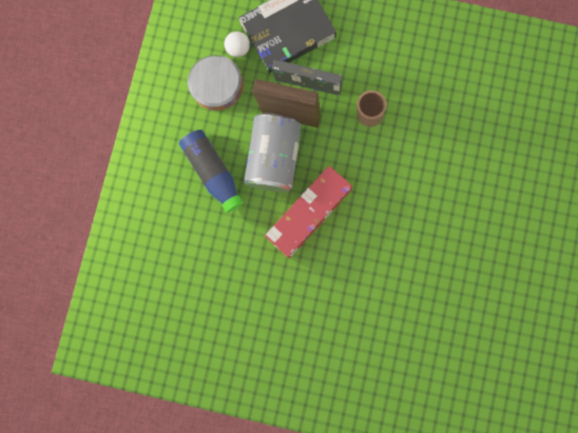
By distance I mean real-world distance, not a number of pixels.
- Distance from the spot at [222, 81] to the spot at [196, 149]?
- Roughly 12 cm
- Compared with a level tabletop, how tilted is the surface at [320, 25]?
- Roughly 0 degrees
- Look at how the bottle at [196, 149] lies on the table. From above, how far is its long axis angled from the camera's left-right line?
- Roughly 58 degrees
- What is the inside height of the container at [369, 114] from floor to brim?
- Roughly 5 cm
